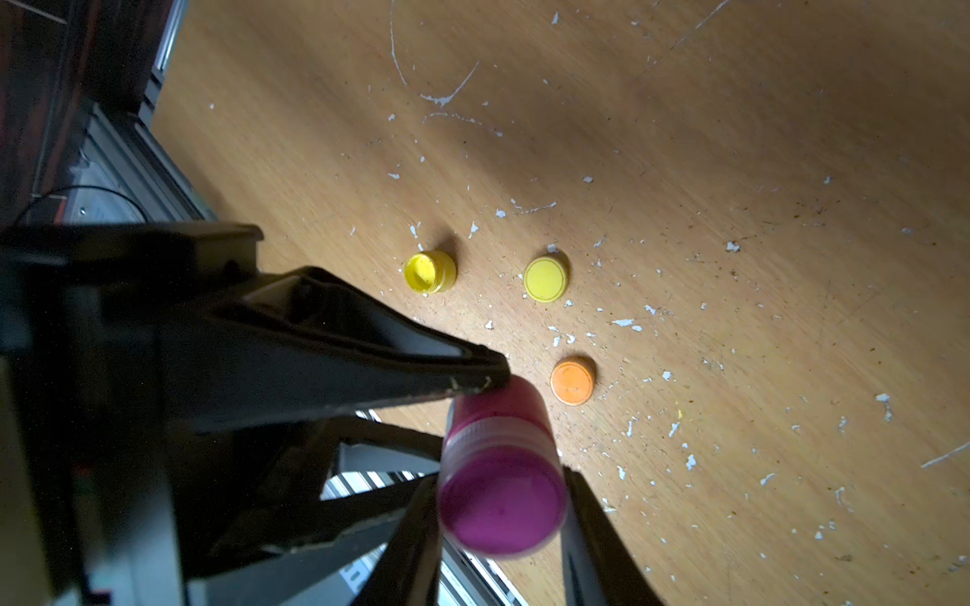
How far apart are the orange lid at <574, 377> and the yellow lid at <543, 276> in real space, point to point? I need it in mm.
It's about 74 millimetres.
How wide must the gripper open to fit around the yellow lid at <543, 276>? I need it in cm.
That'd be about 3.1 centimetres.
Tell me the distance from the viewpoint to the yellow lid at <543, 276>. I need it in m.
That's 0.253 metres.
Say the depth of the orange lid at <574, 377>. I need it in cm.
Depth: 25.5 centimetres.
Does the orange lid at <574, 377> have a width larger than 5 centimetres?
no
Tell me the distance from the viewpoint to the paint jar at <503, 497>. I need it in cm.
7.2 centimetres, roughly.
